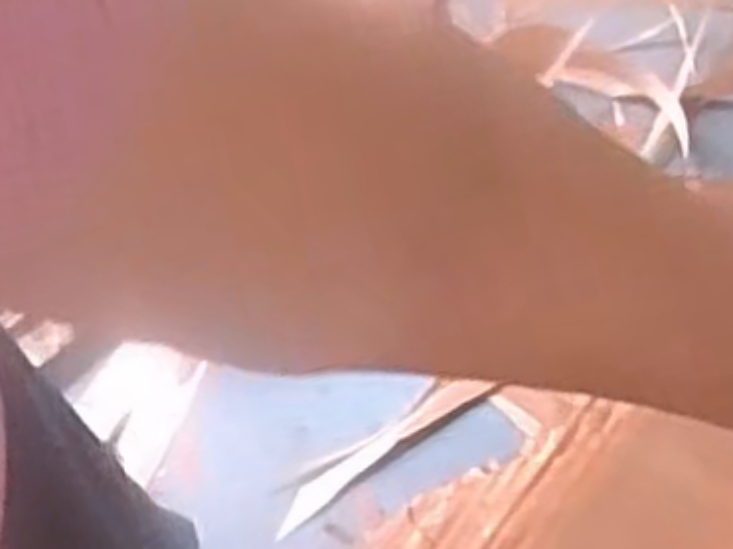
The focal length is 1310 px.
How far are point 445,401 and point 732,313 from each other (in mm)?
956

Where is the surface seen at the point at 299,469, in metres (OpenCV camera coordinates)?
(-0.068, 0.199, 1.333)

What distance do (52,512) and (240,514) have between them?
0.668 meters

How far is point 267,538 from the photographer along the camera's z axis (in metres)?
1.322

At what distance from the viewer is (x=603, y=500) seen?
0.588m

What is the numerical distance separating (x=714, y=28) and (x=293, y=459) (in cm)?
67.1

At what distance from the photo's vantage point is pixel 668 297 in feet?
1.180

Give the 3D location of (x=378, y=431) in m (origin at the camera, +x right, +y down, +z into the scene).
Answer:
(0.012, 0.160, 1.330)

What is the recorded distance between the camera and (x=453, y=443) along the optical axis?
132.1cm

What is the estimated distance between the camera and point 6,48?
0.183 meters

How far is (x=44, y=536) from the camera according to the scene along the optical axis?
2.222 ft

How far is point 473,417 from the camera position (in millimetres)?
1322

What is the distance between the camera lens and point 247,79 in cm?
23.4

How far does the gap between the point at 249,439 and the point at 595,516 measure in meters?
0.792

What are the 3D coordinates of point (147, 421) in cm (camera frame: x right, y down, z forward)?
(-22.7, 15.3, 135.6)

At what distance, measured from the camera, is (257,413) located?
4.415ft
